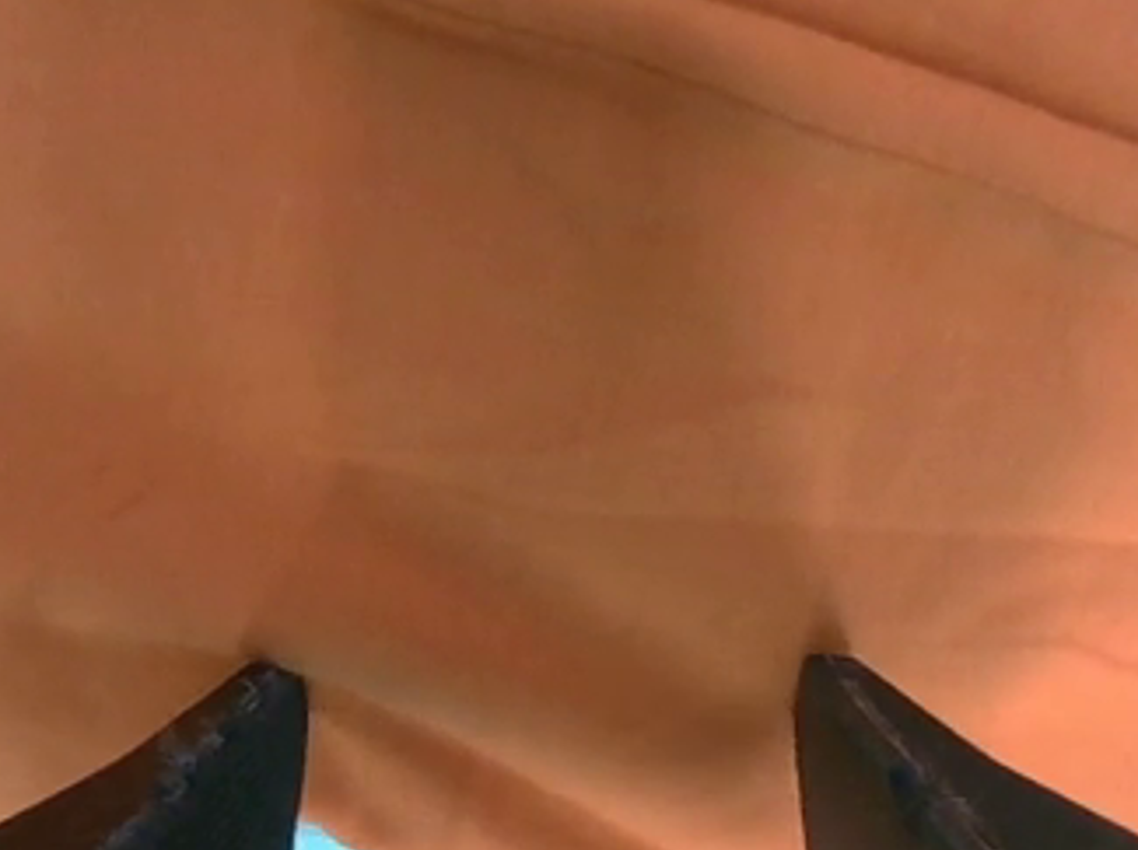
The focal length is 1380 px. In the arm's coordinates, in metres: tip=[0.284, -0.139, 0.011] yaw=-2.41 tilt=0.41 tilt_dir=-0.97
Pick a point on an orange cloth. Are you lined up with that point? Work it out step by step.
Orange cloth: at (498, 201)
Going straight down, the gripper lands at: (559, 672)
Offset right in the picture ≈ -0.006 m
Offset up in the picture ≈ 0.054 m
Picture right, in the arm's axes = (cos(yaw), sin(yaw)) = (cos(-2.41), sin(-2.41)) = (-0.744, -0.668)
Picture up, in the arm's axes = (-sin(yaw), cos(yaw)) = (0.668, -0.744)
Move = offset right × picture right + offset up × picture up = -0.006 × (-0.744, -0.668) + 0.054 × (0.668, -0.744) = (0.041, -0.036) m
New position = tip + move = (0.284, -0.139) + (0.041, -0.036) = (0.325, -0.175) m
Length of the move = √(0.041² + (-0.036)²) = 0.055 m
Lined up (within 0.02 m)? 0.055 ≥ 0.02, so no
